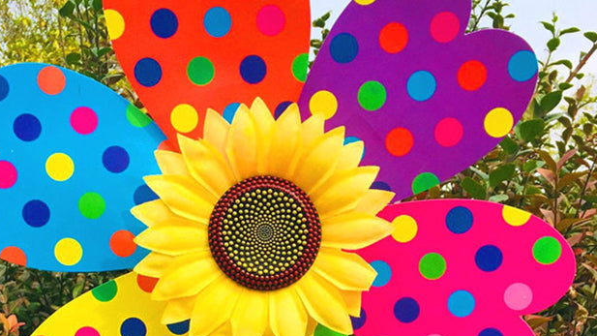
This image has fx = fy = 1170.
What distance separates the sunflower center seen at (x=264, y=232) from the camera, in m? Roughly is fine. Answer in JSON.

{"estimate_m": 0.68}

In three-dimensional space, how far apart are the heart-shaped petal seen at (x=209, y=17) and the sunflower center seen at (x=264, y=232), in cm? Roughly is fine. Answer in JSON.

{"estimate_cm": 14}

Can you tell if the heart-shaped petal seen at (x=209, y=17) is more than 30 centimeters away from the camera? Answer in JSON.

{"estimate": true}

